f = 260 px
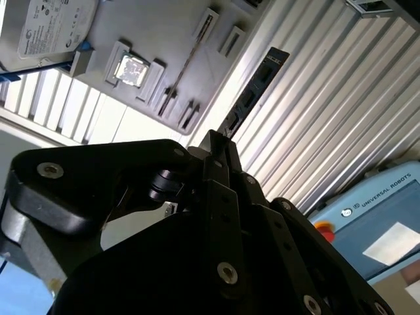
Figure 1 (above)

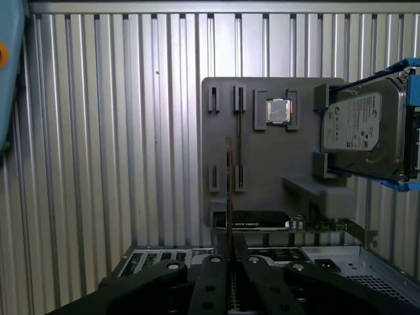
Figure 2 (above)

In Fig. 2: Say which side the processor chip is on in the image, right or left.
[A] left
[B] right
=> B
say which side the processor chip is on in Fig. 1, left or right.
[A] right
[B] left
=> B
